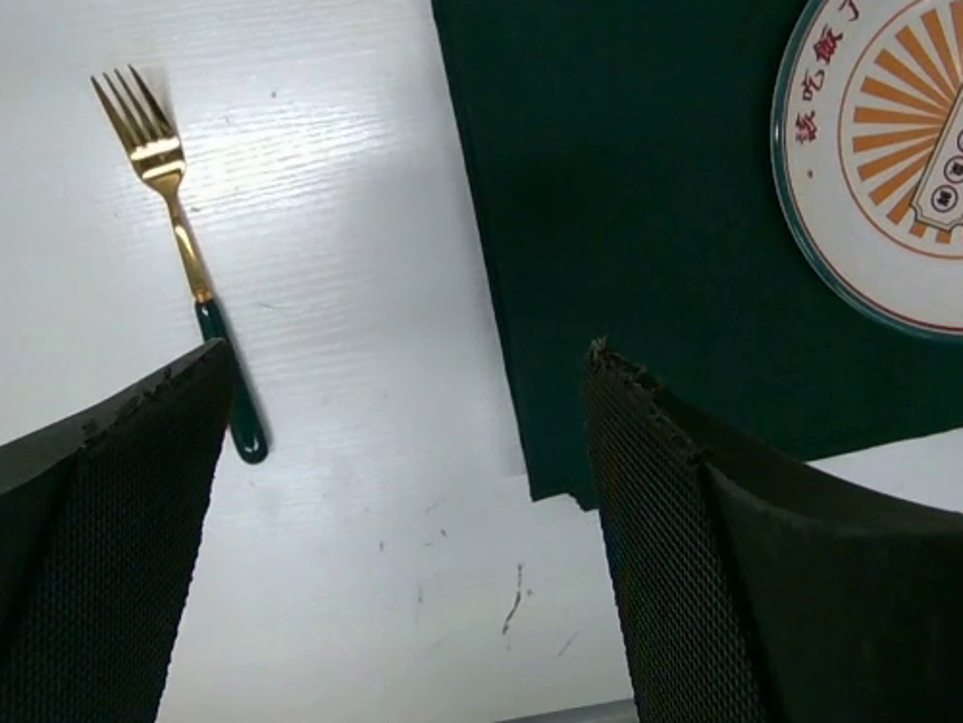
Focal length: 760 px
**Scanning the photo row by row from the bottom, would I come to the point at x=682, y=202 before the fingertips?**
No.

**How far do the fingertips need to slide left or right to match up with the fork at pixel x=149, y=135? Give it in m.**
Measured sideways from the fingers, the position of the fork at pixel x=149, y=135 is 0.124 metres left.

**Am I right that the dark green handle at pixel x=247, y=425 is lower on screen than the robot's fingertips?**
Yes.

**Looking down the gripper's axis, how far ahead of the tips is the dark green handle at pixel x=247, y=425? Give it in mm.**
In the gripper's forward direction, the gap from the tips to the dark green handle at pixel x=247, y=425 measures 89 millimetres.

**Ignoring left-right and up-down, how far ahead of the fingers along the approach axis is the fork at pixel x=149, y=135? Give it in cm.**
Projected onto the approach axis, the distance from the fingertips to the fork at pixel x=149, y=135 comes to 17.9 centimetres.

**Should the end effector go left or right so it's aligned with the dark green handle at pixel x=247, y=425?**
Relative to the gripper, the dark green handle at pixel x=247, y=425 is on the left.

